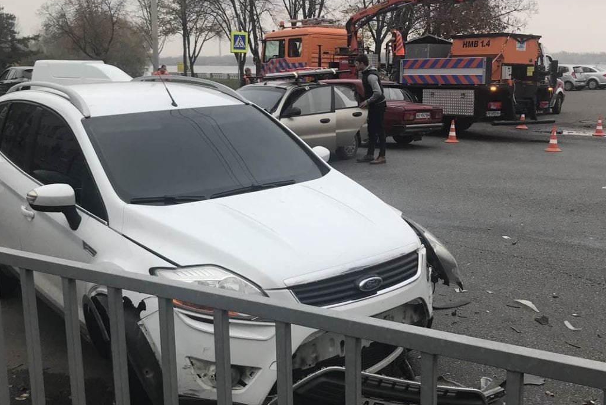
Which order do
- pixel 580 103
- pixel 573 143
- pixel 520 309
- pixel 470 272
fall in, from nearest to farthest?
pixel 520 309 < pixel 470 272 < pixel 573 143 < pixel 580 103

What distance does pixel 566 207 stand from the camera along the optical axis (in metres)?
8.28

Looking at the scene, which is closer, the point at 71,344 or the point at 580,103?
the point at 71,344

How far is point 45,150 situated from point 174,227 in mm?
1544

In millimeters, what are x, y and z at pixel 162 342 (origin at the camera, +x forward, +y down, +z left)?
(1930, 413, 414)

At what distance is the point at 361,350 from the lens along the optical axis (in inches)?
64.7

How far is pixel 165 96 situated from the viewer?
4.65m

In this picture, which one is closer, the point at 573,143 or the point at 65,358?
the point at 65,358

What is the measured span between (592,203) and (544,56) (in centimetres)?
1335

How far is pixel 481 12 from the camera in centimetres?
3471

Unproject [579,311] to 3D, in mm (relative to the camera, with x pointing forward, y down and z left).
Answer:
(4740, 794, -2010)

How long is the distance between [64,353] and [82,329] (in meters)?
0.46

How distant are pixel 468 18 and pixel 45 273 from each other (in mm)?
35143

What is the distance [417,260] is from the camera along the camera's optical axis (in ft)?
11.7

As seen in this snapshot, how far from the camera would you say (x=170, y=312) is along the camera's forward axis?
1908mm

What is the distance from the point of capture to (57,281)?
94.1 inches

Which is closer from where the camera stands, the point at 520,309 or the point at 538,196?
the point at 520,309

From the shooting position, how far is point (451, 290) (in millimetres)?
5263

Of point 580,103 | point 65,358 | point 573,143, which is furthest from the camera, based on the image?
point 580,103

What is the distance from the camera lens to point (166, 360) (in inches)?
76.7

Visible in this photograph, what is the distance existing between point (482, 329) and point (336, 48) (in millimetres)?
17852

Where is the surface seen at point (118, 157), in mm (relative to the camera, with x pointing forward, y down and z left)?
(3983, -277, 1127)

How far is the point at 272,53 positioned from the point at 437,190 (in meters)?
13.5
